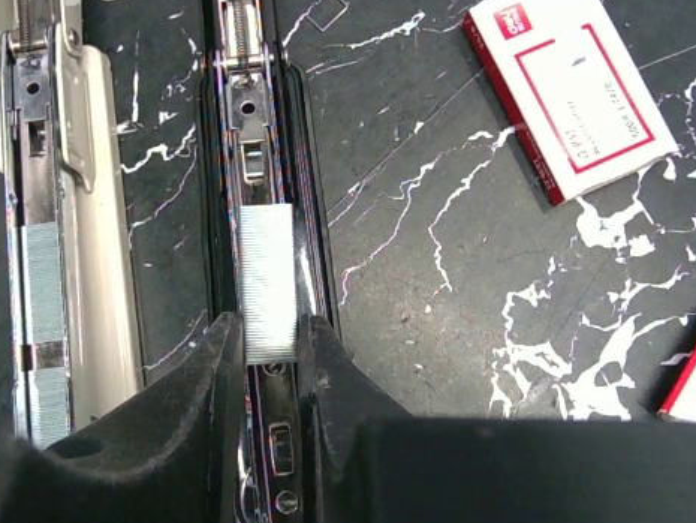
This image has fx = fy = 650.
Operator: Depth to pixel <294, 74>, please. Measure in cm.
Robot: 20.5
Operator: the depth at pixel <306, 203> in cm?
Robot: 19.3
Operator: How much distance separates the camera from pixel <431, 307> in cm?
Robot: 20.5
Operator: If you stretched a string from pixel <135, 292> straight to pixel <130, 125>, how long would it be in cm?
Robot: 5.6
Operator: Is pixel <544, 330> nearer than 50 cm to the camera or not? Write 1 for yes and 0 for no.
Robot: 1
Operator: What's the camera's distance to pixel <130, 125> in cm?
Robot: 21.1
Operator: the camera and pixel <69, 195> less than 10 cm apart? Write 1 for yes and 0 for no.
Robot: 0
